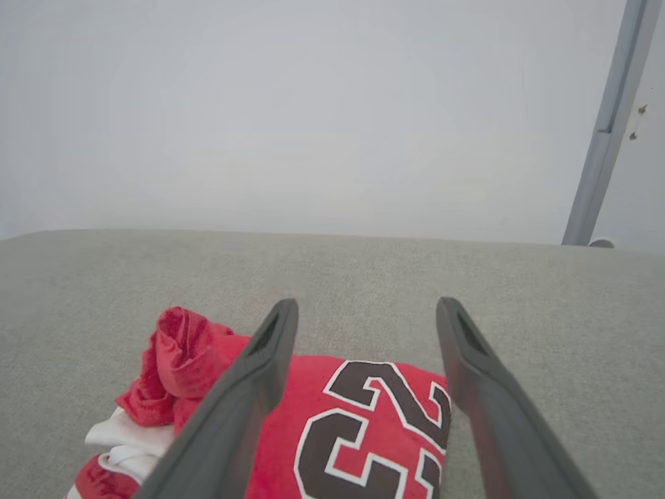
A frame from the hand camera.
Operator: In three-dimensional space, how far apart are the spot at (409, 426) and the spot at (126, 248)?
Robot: ~465mm.
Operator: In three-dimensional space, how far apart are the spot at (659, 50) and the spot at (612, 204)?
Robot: ~223mm.
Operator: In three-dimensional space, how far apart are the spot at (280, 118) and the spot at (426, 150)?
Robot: ~244mm.
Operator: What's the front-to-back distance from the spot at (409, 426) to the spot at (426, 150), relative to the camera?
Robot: ~366mm.
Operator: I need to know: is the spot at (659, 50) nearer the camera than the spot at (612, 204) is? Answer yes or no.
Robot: Yes.
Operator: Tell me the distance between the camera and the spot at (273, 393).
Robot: ~84mm.
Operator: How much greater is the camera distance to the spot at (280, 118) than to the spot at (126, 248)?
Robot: ~75mm.
